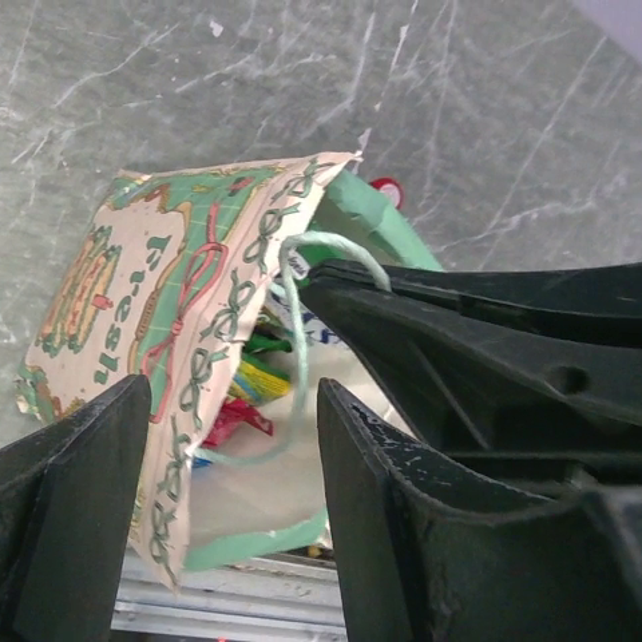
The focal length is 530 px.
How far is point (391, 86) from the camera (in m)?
0.537
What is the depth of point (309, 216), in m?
0.212
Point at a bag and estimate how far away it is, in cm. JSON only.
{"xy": [158, 300], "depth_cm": 25.6}
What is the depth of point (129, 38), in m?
0.431
